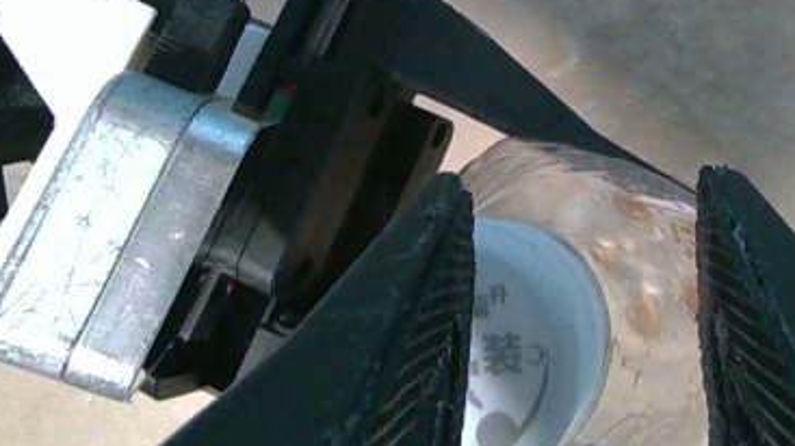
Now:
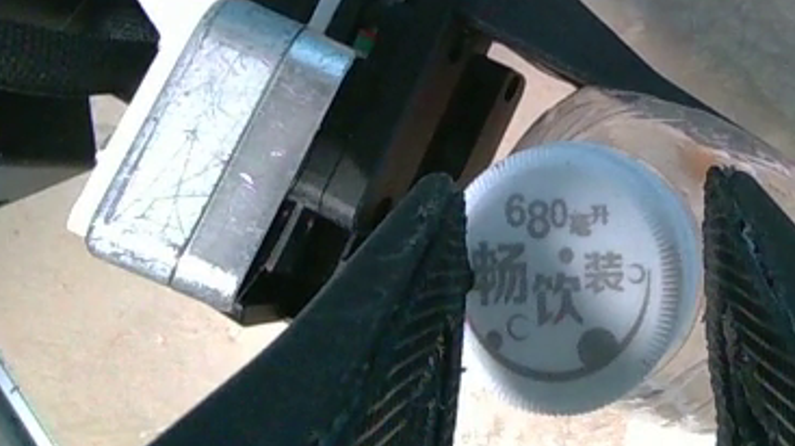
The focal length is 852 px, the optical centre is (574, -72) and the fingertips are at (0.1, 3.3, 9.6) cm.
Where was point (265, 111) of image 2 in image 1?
[162, 193]
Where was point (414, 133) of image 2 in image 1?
[333, 191]
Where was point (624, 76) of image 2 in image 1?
[548, 126]
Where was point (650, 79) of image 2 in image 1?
[574, 126]
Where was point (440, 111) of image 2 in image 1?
[361, 166]
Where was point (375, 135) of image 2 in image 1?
[292, 196]
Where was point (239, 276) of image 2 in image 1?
[136, 365]
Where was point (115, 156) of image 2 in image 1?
[3, 247]
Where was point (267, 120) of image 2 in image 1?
[165, 202]
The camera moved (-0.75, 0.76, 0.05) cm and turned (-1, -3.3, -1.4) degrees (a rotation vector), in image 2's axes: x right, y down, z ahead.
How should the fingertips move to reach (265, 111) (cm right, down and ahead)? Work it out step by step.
Same point in image 1: (162, 193)
Lens distortion: small
Corrected for the turn = (162, 193) rotated by (1, 3.3, 1.4) degrees = (217, 161)
Shift in y = 161 - 111 = 50 px
Pixels from centre = 161 - (-72) = 233 px
Depth = (focal length × move down - pixels from centre × move ahead) / shift = (852 × 0.76 - 233 × 0.05) / 50 = (647.52 - 11.65) / 50 = 635.87 / 50 = 12.7 cm
Right of the camera = (x - centre x) × depth / focal length = (265 - 574) × 12.7 / 852 = -4.6 cm
Down from the camera = (y - centre y) × depth / focal length = (111 - (-72)) × 12.7 / 852 = 2.7 cm
Offset = (right, down, depth) - fingertips = (-4.6, 2.7, 12.7) - (0.1, 3.3, 9.6) = (-4.7, -0.6, 3.1) cm
Between the fingers? no
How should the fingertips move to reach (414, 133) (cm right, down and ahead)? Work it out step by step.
Same point in image 1: (333, 191)
Lens distortion: small
Corrected for the turn = (333, 191) rotated by (1, 3.3, 1.4) degrees = (380, 166)
Shift in x = 380 - 414 = -34 px
Pixels from centre = 380 - 574 = -194 px
Depth = (focal length × move right - pixels from centre × move ahead) / shift = (852 × (-0.75) - (-194) × 0.05) / (-34) = (-639 - (-9.7)) / (-34) = -629.3 / (-34) = 18.5 cm
Right of the camera = (x - centre x) × depth / focal length = (414 - 574) × 18.5 / 852 = -3.5 cm
Down from the camera = (y - centre y) × depth / focal length = (133 - (-72)) × 18.5 / 852 = 4.5 cm
Offset = (right, down, depth) - fingertips = (-3.5, 4.5, 18.5) - (0.1, 3.3, 9.6) = (-3.6, 1.2, 8.9) cm
Between the fingers? no
